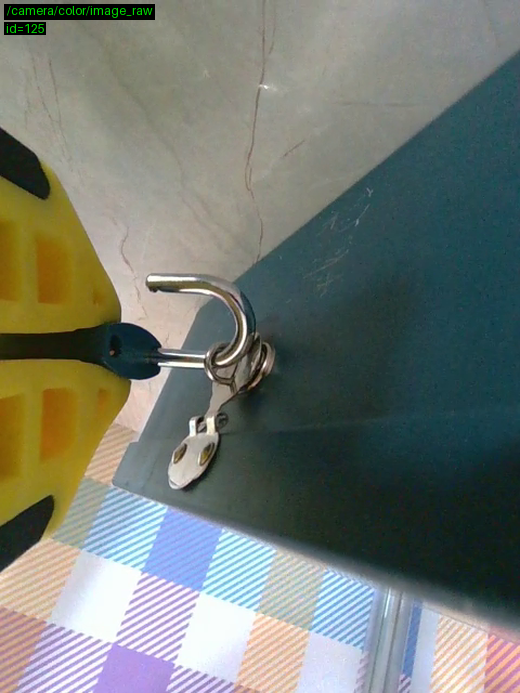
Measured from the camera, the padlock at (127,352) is 86 millimetres away.
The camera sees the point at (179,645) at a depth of 574 millimetres.
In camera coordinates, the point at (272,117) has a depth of 86 millimetres.
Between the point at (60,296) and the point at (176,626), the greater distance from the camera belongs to the point at (176,626).
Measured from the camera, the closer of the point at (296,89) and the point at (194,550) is the point at (296,89).
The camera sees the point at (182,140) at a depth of 99 millimetres.
